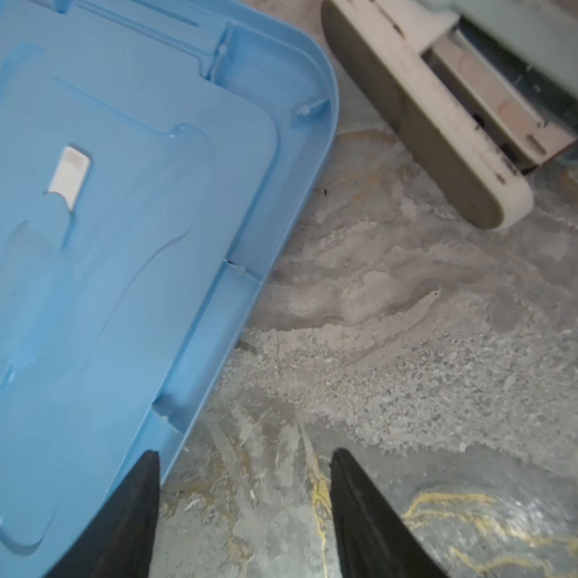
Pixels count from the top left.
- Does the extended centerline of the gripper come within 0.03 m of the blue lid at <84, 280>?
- no
